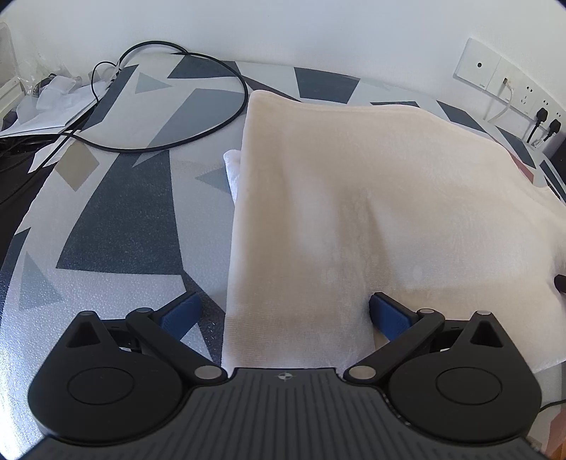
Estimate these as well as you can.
<question>Could you estimate how far the patterned table at x=117, y=226 is from the camera, in centimeters?</question>
<answer>17.6 cm</answer>
<question>How far away does the spot at pixel x=484, y=172 sit from the point where this was shot, in centimeters?</question>
<answer>22.8 cm</answer>
<question>How far back from the lens is the spot at pixel x=445, y=331, in centimeters?</question>
<answer>8.3 cm</answer>
<question>Estimate the distance from the camera to the spot at pixel x=140, y=120. In centimeters, please.</question>
<answer>25.4 cm</answer>
<question>What is the range offset of the spot at pixel x=159, y=52 behind the spot at pixel x=301, y=343, in centimeters?</question>
<answer>19.7 cm</answer>
<question>Give me the range from the camera to the spot at pixel x=347, y=21. In centimeters, please.</question>
<answer>30.7 cm</answer>
<question>Based on this photo, what's the distance between the patterned table at x=117, y=226 and the spot at pixel x=347, y=21, in centimeters?</question>
<answer>42.3 cm</answer>
